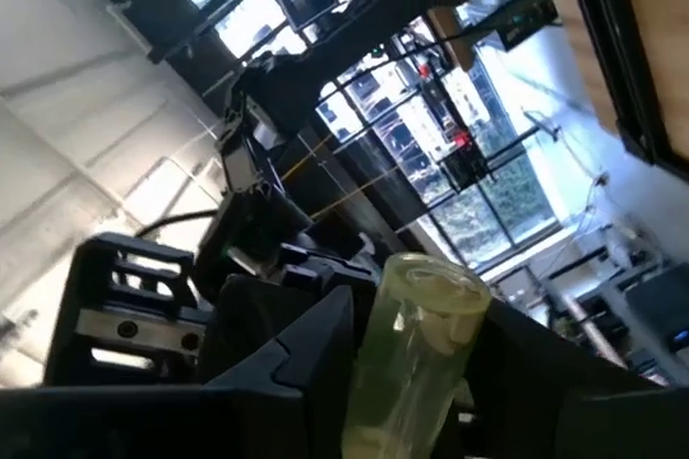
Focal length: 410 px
Query: Quick sanity check: is the held bottle closer than 1 cm to the end effector tips?
Result: no
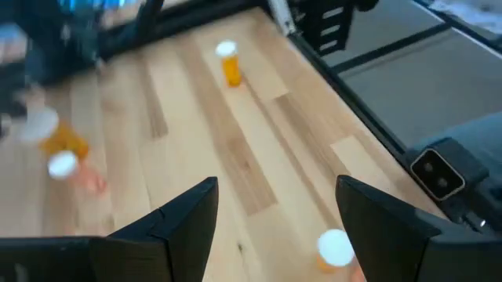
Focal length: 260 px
Query: Quick sanity check: is the white cap seen at [336, 247] closer than 16 cm to the end effector tips?
Result: yes
